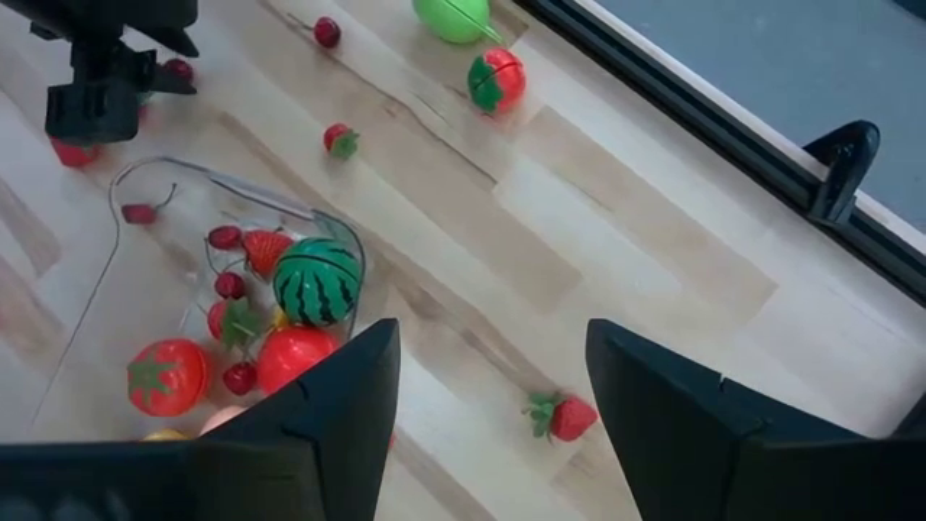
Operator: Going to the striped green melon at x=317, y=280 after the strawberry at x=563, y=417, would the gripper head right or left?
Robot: Left
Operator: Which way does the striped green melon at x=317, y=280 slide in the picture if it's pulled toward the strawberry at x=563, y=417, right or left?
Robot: Right
